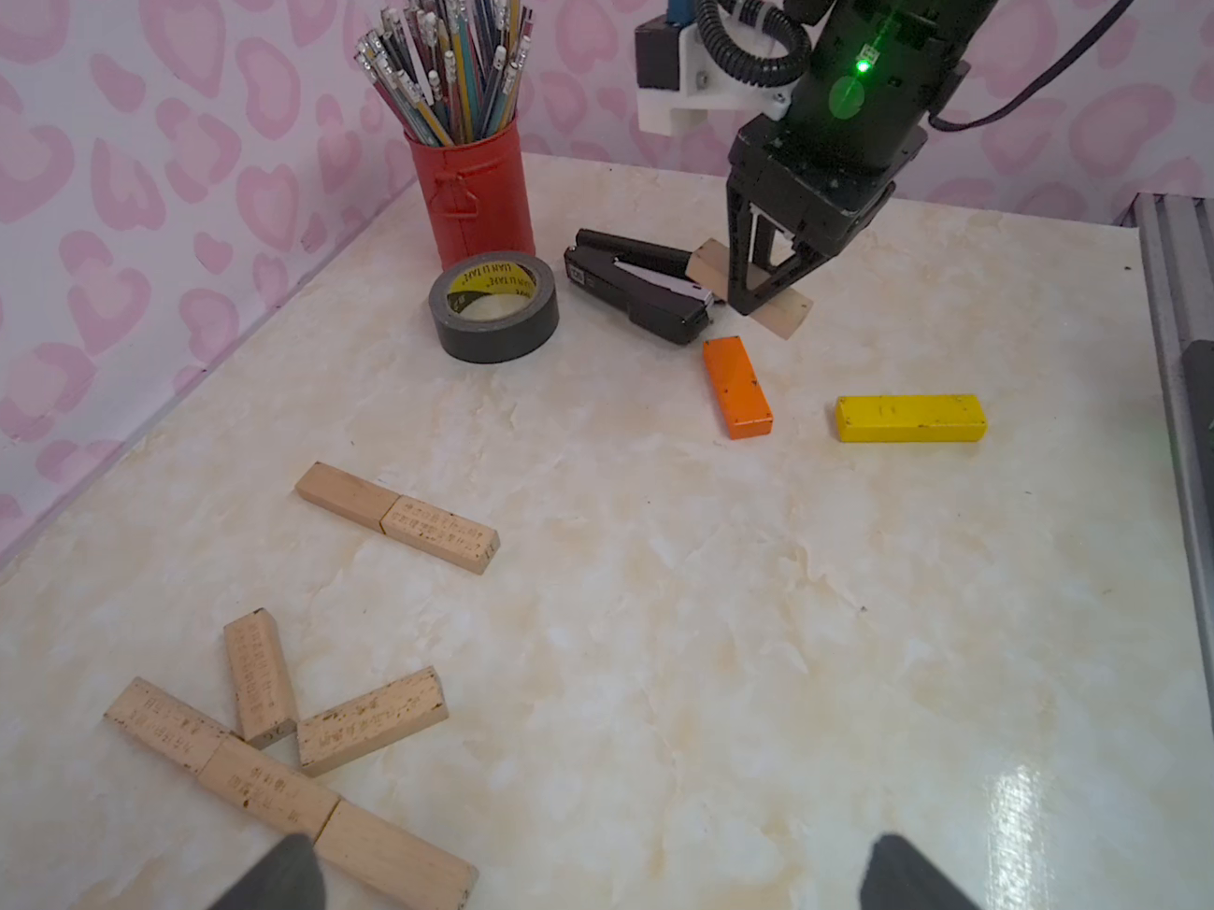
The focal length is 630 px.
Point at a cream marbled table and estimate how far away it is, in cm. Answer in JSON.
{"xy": [683, 651], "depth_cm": 35.1}
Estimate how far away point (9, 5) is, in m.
0.391
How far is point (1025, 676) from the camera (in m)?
0.327
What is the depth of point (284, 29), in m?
0.556
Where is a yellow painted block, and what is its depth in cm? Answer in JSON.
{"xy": [909, 417], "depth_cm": 41.5}
